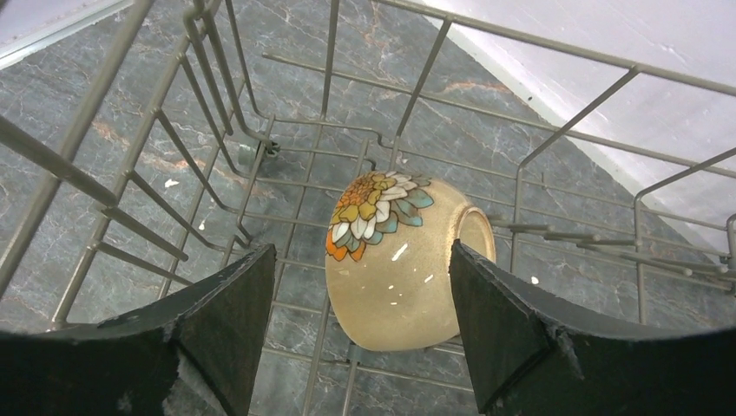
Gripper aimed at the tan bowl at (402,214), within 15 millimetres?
no
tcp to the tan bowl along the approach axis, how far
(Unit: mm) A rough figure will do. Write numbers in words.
thirty-eight millimetres
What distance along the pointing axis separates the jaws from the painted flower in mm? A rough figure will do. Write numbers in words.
forty-nine millimetres
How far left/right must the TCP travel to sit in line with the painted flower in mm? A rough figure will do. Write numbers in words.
twelve millimetres right
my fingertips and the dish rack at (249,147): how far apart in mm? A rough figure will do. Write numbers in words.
one hundred eighty-five millimetres
